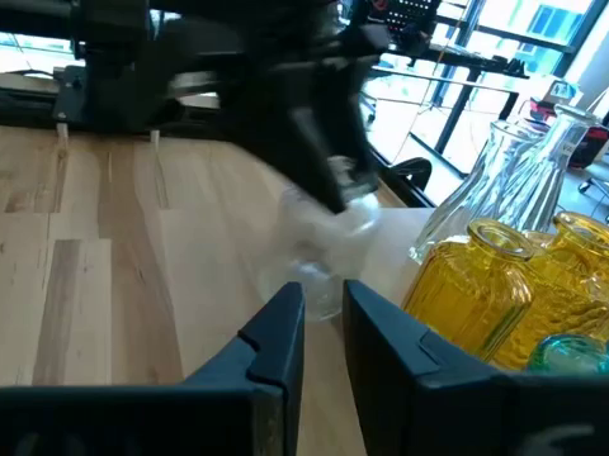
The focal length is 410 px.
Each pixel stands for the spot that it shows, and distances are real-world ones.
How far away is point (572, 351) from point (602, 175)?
4233mm

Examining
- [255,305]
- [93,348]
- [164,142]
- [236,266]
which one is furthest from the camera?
[164,142]

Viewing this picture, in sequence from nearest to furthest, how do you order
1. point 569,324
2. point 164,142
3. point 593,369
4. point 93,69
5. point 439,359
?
point 439,359
point 593,369
point 569,324
point 93,69
point 164,142

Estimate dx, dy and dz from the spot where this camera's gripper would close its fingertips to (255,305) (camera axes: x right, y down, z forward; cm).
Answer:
(-4.5, 4.5, 22.5)

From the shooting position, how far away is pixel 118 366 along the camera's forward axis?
25.9cm

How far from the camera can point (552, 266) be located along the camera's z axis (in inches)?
9.92

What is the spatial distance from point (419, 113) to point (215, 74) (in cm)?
409.2

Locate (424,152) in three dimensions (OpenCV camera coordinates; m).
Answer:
(0.957, -0.606, 3.368)

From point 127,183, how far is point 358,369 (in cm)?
40.9

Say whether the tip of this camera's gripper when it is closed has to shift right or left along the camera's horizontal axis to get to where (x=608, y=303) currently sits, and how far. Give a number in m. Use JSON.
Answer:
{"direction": "right", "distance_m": 0.155}

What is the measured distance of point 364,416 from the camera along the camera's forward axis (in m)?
0.084

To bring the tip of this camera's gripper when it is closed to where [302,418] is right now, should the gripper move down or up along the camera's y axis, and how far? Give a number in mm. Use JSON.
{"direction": "down", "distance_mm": 104}

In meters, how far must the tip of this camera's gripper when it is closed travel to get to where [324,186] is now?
0.111

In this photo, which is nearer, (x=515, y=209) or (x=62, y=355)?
(x=62, y=355)

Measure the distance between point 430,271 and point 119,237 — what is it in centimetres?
26.6

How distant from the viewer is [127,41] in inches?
17.84

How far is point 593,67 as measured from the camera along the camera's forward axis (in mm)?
4464

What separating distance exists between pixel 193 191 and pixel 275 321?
0.397m

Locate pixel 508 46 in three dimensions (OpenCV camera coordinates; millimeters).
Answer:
(2138, -1919, 4433)

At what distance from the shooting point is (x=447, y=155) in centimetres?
342.9

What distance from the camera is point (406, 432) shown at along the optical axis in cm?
6.4

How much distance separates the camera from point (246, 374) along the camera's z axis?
6.0 centimetres

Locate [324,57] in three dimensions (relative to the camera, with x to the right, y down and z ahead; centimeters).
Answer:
(1.1, -9.8, 23.7)

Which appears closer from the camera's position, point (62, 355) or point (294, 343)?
point (294, 343)

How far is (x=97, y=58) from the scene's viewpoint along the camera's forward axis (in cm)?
46.8

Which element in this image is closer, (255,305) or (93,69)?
(255,305)

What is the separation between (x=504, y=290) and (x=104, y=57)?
482 mm
